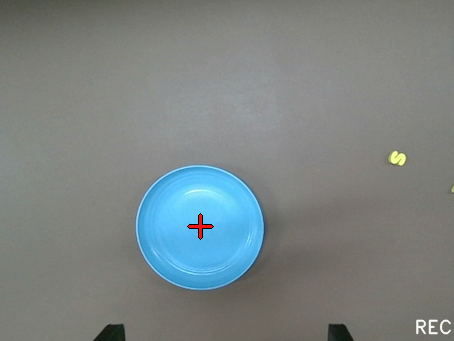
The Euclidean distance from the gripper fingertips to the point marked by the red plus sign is 392 mm.
